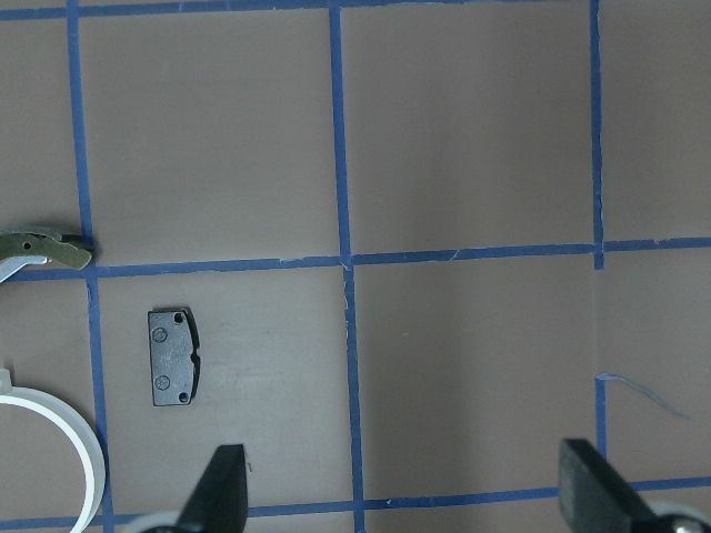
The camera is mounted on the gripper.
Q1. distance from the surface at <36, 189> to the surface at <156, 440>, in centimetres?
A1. 26.1

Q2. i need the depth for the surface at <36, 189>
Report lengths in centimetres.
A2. 47.6

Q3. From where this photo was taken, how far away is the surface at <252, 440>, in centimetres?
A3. 49.5

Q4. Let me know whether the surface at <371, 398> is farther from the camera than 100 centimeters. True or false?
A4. false

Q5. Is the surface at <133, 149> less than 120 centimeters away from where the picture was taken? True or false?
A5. true

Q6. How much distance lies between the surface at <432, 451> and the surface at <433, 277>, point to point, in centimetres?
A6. 17.0

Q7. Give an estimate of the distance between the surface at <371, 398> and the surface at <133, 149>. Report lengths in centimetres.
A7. 32.3

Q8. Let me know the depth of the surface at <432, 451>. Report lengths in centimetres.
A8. 50.1

